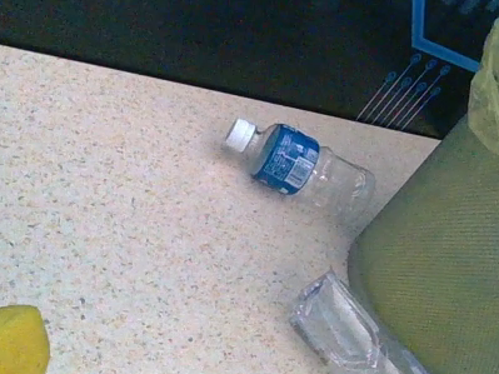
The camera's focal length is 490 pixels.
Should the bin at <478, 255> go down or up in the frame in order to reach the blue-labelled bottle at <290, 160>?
up

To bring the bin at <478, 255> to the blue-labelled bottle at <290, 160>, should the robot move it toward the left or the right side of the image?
left

